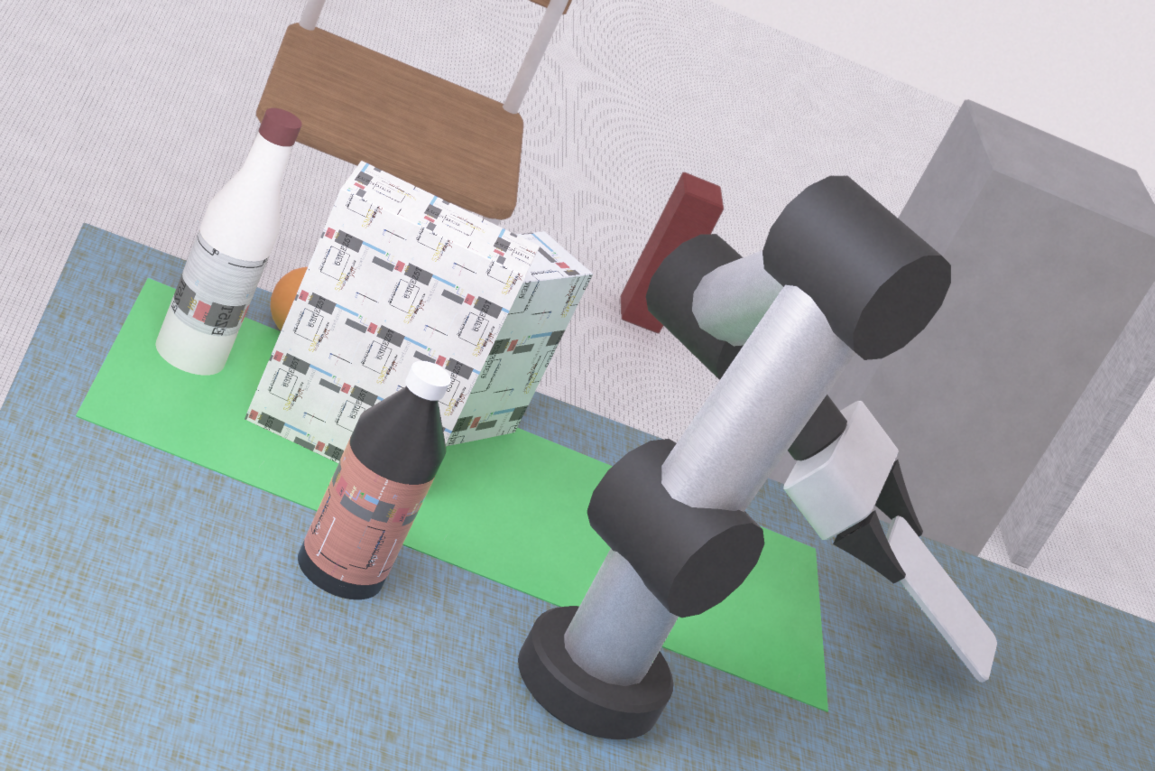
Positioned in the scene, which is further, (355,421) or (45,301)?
(45,301)

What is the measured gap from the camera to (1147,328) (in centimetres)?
399.6

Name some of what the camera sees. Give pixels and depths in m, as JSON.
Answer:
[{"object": "box", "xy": [387, 310], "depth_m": 1.690}]

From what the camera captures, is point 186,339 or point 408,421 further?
point 186,339

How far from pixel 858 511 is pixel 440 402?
35.8cm

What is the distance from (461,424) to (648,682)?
1.074 ft

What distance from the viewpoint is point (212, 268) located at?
173.2 centimetres

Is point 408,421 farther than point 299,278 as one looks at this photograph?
No

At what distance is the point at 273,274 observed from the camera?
392.7 cm

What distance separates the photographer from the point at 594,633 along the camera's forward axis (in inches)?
62.70

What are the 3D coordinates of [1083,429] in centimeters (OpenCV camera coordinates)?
(96.0, 8.3, 410.0)

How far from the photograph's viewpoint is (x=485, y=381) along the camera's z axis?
5.994 feet

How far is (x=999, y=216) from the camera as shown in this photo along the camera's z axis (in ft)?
9.667

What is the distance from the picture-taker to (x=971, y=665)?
1.842 m

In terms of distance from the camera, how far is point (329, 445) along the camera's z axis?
175.2 centimetres

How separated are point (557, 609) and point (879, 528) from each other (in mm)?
312

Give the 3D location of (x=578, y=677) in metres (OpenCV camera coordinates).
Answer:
(0.001, 0.215, 1.594)

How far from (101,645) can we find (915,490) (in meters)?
1.897
